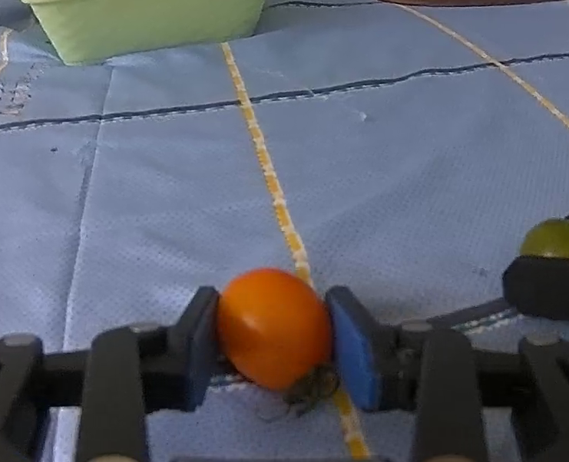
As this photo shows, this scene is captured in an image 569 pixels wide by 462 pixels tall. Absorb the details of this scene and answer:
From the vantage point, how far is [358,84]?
294mm

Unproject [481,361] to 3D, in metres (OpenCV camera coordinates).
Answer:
(0.034, 0.023, 0.094)

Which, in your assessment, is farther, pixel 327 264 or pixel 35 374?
pixel 327 264

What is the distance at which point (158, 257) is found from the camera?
19.1 centimetres

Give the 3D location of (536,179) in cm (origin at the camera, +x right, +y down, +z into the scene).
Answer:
(10.5, -1.9, 22.2)

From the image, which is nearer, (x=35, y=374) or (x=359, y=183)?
(x=35, y=374)

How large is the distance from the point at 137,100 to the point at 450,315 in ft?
0.646

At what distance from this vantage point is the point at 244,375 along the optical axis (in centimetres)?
14.5

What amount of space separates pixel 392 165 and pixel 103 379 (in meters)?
0.171

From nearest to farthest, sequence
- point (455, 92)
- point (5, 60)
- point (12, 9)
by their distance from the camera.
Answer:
point (455, 92) < point (5, 60) < point (12, 9)

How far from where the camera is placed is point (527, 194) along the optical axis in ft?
0.704

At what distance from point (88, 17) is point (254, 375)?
0.255 metres

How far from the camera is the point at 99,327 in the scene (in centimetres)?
16.6

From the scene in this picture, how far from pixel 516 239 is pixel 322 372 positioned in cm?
9.1

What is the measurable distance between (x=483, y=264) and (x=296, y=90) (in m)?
0.147

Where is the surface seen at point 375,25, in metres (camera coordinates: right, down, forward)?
(0.065, -0.143, 0.379)

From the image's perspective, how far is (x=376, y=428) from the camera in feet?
0.463

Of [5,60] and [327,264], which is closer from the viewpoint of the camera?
[327,264]

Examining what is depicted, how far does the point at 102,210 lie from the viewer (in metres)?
0.211

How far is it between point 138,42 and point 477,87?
0.203 meters

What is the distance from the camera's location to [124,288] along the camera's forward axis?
7.06 inches

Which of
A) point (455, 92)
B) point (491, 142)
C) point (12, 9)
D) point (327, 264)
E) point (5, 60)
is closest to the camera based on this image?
point (327, 264)

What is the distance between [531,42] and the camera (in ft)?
1.146
